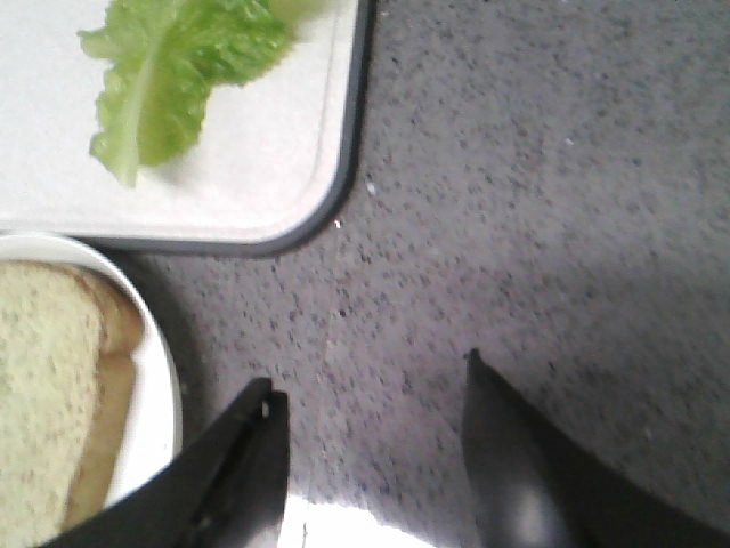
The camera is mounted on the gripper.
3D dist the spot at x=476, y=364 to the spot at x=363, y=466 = 0.063 m
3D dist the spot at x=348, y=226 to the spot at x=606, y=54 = 0.133 m
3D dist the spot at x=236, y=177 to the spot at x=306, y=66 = 0.063 m
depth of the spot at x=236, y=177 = 0.261 m
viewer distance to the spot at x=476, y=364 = 0.190 m
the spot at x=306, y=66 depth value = 0.270 m
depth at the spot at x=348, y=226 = 0.247 m
